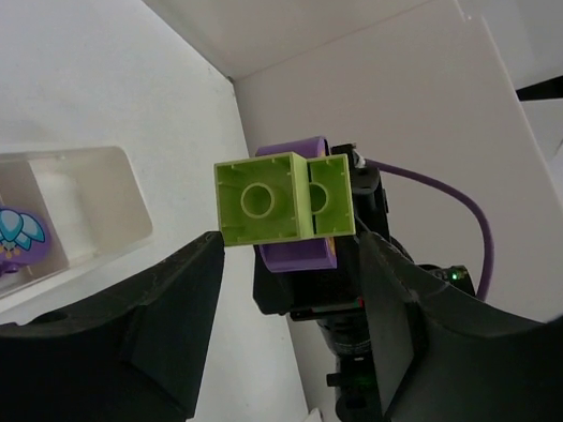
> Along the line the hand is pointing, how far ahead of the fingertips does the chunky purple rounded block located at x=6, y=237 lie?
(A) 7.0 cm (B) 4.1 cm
(A)
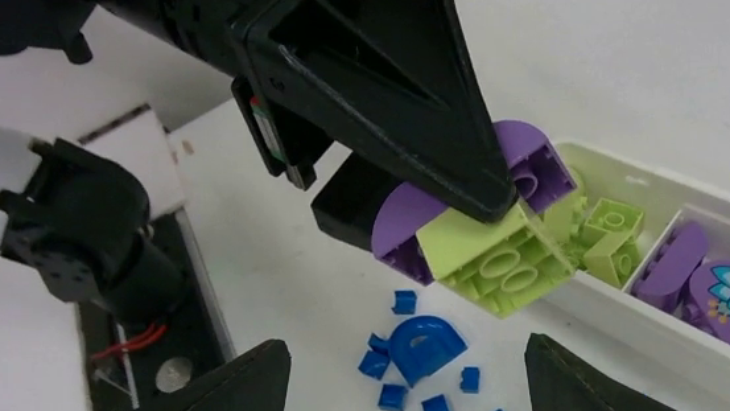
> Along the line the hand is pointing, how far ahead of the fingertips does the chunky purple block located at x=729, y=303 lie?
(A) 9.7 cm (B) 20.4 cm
(A)
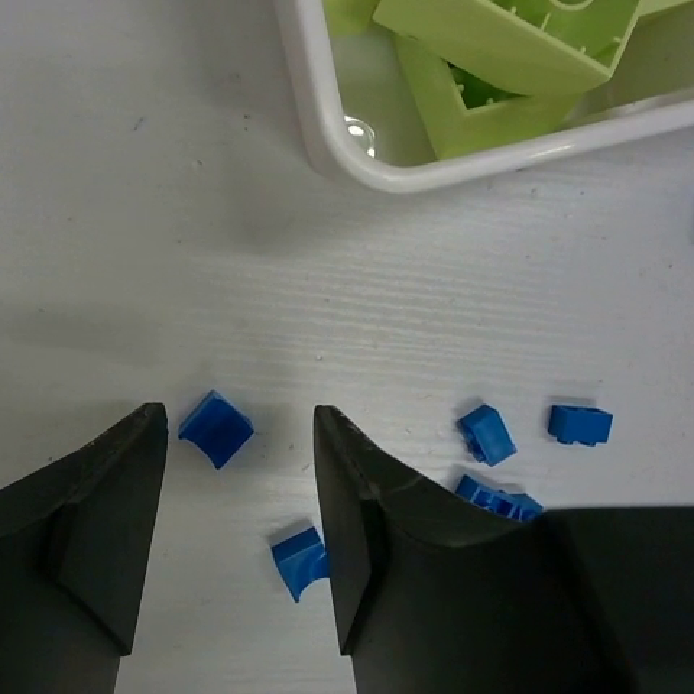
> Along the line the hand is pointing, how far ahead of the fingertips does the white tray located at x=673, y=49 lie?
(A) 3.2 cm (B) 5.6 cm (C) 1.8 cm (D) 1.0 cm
(B)
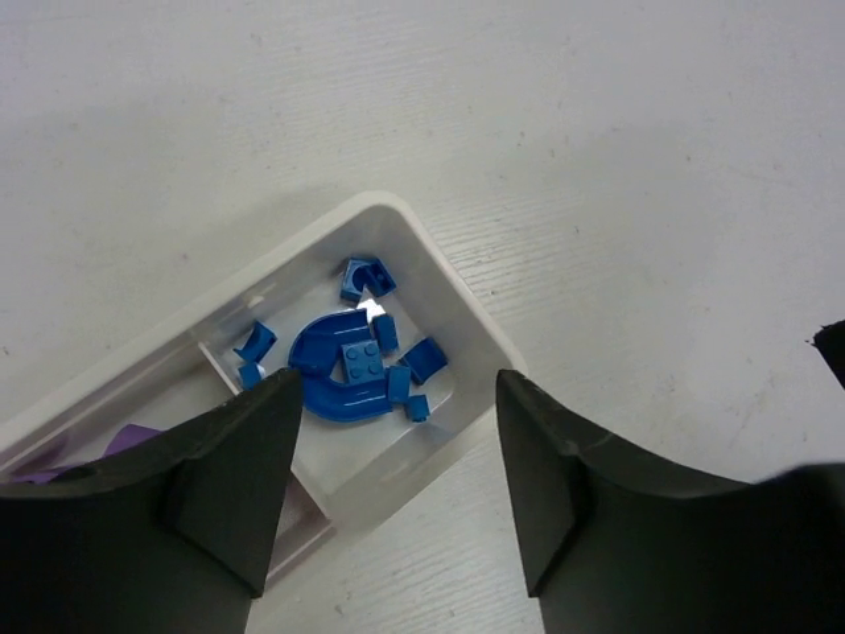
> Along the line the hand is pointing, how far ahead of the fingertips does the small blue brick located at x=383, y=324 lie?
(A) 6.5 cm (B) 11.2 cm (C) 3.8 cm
(A)
